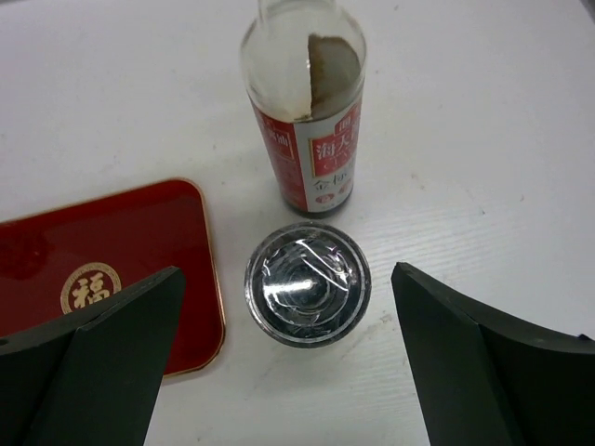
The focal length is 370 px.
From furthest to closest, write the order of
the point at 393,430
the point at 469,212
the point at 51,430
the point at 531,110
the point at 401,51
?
1. the point at 401,51
2. the point at 531,110
3. the point at 469,212
4. the point at 393,430
5. the point at 51,430

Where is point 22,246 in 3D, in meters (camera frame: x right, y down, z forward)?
(-0.261, 0.019, 0.341)

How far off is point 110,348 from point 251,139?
29.2 centimetres

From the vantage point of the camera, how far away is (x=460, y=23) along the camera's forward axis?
0.385m

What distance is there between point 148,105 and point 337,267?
308 millimetres

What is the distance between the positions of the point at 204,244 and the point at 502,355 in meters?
0.284

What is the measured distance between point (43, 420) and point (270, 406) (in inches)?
9.37

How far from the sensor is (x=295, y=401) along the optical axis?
282 millimetres

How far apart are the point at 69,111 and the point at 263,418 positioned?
0.368 metres

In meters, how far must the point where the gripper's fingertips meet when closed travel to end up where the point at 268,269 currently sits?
0.034

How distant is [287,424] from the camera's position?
278 millimetres

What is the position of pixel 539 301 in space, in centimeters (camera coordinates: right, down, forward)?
(19.3, 6.1, 29.1)

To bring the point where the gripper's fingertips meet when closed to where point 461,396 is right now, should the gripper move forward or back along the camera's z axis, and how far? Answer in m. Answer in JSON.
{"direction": "back", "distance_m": 0.063}

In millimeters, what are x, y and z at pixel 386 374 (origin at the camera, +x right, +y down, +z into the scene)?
(68, 116, 283)

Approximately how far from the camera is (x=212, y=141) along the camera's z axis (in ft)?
1.191

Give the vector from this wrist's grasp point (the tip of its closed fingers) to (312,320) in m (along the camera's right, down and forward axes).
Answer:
(0.011, 0.025, 0.023)

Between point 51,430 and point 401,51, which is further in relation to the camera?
point 401,51

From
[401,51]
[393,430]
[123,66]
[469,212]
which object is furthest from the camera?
[123,66]

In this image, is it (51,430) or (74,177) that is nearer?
(51,430)

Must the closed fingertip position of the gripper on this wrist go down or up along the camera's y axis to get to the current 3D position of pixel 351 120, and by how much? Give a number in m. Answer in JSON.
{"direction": "up", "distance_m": 0.077}

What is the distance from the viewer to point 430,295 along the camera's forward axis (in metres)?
0.105

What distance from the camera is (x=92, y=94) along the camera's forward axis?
39.5 cm

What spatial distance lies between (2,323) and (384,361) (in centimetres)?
33.2

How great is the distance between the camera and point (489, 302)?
0.294 m

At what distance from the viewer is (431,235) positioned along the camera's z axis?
0.315 m

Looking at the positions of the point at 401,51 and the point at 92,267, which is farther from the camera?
the point at 401,51

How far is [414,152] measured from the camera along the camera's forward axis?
1.120 ft
